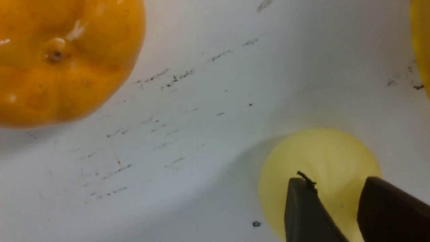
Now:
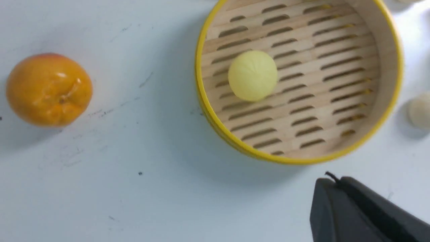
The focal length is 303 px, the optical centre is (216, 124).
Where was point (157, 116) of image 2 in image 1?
[303, 88]
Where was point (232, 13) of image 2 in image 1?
out of view
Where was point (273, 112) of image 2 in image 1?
out of view
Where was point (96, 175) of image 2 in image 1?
[159, 219]
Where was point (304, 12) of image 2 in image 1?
out of view
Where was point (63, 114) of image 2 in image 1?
[68, 93]
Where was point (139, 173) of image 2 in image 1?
[255, 221]
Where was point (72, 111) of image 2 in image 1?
[94, 84]
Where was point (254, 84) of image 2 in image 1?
out of view
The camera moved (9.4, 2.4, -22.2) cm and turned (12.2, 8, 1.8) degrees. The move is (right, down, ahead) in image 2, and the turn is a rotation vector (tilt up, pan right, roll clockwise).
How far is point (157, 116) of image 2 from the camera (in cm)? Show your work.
Match in image 1: (303, 88)
Lens distortion: small
Corrected for the turn = (303, 88) rotated by (-12.2, -8, -1.8) degrees = (258, 151)
Shift in x = 258 - 157 = 101 px
Pixels from centre = 258 - 216 = 42 px
Depth = (focal length * move right - pixels from centre * move ahead) / shift = (303 * 9.4 - 42 * (-22.2)) / 101 = (2848.2 - (-932.4)) / 101 = 3780.6 / 101 = 37.4 cm
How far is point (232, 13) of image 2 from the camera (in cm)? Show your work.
Match in image 1: out of view, so can't triangulate
Depth: about 35.1 cm
